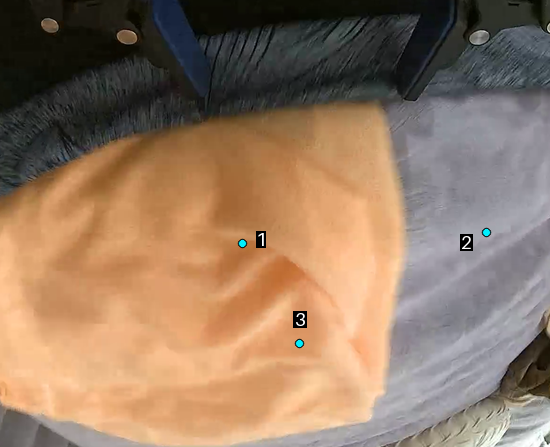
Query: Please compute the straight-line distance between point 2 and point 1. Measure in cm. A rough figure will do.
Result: 15 cm.
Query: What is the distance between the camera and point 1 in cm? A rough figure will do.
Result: 14 cm.
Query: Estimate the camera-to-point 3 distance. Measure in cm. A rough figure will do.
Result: 15 cm.
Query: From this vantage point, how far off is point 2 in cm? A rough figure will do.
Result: 15 cm.
